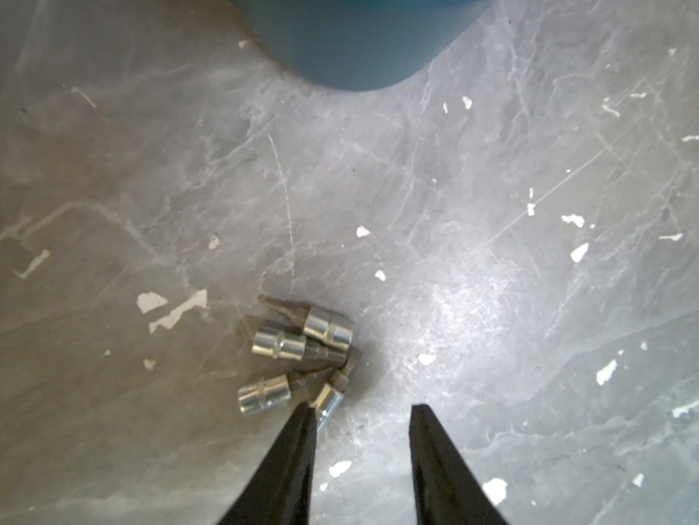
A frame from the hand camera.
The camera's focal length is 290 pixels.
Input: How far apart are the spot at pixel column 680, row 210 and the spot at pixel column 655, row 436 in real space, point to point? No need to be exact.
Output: About 10 centimetres.
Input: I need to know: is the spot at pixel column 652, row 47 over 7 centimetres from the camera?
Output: Yes.
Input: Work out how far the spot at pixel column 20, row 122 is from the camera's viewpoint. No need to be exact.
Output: About 10 centimetres.
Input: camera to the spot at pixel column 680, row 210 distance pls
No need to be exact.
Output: About 13 centimetres.
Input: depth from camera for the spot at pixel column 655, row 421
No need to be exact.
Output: About 14 centimetres.
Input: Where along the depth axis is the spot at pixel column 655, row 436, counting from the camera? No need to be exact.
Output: About 14 centimetres.
